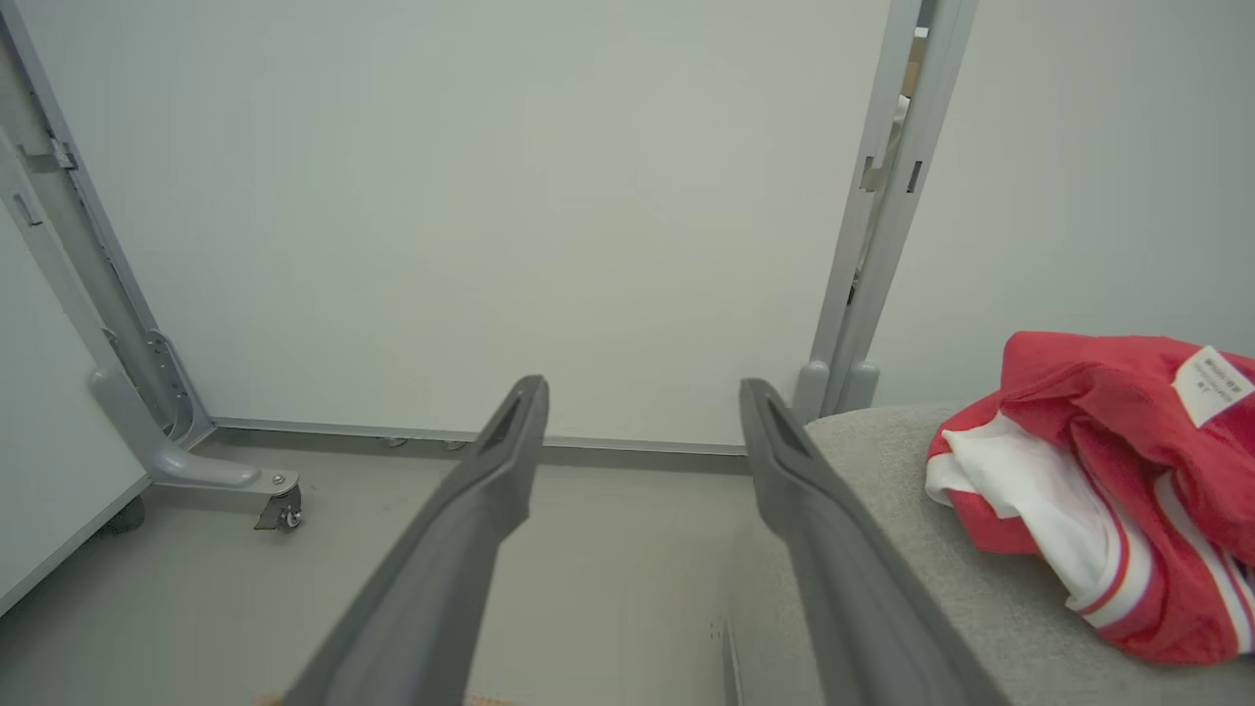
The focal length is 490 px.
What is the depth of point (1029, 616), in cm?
23.8
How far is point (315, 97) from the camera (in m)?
0.54
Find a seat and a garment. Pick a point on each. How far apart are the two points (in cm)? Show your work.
Seat: pixel (1052, 665), depth ≈ 21.6 cm
Garment: pixel (1082, 477), depth ≈ 24.4 cm
Difference in the image plane ≈ 9.2 cm
Depth difference = 24.4 - 21.6 = 2.8 cm
Total distance = sqrt(difference in the image plane^2 + depth difference^2) = sqrt(9.2^2 + 2.8^2) = 9.6 cm
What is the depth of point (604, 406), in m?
0.72
